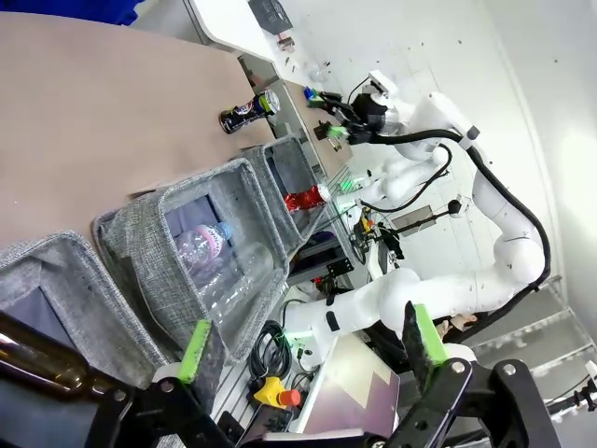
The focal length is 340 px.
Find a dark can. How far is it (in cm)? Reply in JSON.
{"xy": [264, 105], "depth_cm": 68.7}
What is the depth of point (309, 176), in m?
0.92
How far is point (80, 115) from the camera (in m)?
0.37
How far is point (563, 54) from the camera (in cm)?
161.5
